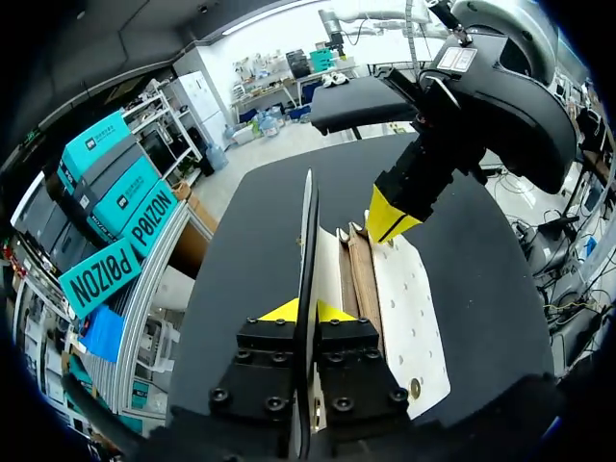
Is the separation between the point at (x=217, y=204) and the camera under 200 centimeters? No.
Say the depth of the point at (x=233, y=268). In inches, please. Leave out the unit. 16.8
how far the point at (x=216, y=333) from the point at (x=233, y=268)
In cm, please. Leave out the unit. 15.2
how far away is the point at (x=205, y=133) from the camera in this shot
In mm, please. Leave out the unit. 3326
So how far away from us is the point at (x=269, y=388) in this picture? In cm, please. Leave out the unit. 5.4
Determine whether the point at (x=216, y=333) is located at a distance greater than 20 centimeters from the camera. Yes.
